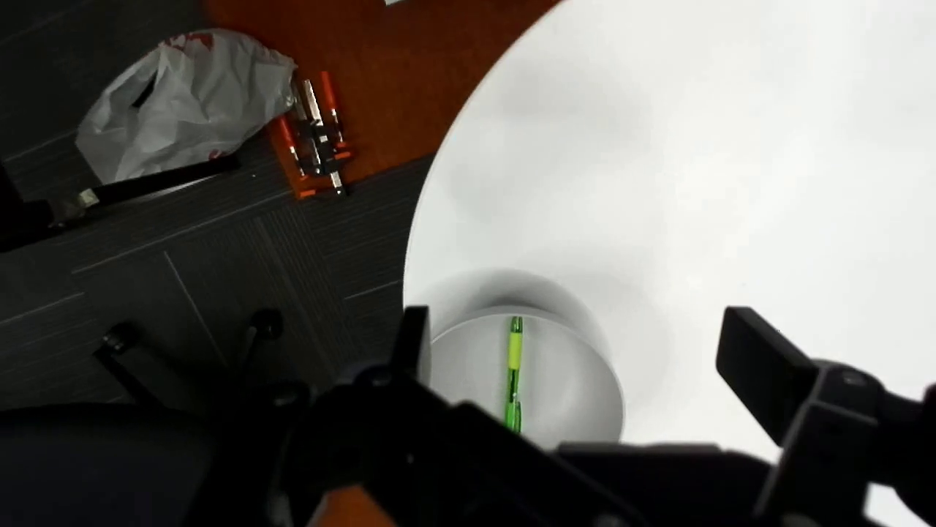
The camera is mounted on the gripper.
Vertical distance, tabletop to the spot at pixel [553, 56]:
0.0 cm.
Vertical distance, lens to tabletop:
41.6 cm.
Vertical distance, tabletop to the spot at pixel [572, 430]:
2.1 cm.
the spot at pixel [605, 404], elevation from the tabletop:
4.2 cm.
